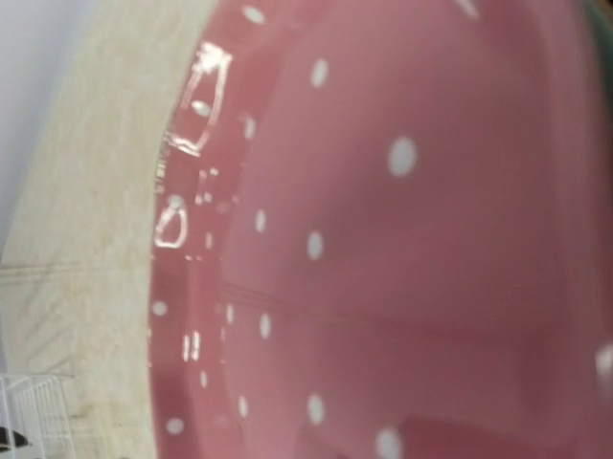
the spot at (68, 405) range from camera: 510 millimeters
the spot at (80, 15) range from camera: 453 millimeters
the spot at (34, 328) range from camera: 615 millimeters
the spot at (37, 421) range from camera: 644 millimeters
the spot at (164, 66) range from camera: 302 millimeters
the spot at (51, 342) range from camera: 547 millimeters
